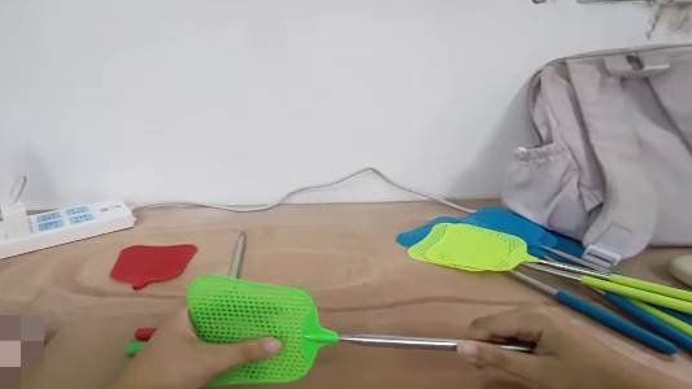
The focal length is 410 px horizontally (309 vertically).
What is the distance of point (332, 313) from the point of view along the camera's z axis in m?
0.490

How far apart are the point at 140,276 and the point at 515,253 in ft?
1.516

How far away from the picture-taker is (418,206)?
74.7cm

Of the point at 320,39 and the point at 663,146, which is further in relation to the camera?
the point at 663,146

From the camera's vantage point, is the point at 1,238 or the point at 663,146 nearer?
the point at 1,238

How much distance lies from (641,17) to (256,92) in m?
0.638

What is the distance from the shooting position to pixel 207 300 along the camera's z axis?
1.088 feet

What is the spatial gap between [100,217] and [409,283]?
46.6cm

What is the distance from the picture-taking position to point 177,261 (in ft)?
1.825

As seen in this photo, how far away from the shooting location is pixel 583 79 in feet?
2.242

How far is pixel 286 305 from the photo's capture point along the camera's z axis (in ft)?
1.135

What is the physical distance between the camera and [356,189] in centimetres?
76.3

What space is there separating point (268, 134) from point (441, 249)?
0.332 m

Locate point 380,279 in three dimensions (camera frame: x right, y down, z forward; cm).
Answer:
(3.3, 12.5, 54.9)

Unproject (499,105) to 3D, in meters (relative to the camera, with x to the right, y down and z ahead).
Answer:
(0.253, -0.203, 0.739)

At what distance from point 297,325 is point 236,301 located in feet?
0.170

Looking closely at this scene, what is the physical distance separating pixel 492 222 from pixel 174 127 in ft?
1.712

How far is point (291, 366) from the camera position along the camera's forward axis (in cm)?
34.7

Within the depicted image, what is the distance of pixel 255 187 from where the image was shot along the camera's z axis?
72.2cm

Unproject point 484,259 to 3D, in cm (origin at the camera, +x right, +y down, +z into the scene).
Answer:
(16.0, 9.5, 58.7)

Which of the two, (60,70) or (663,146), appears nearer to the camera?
(60,70)
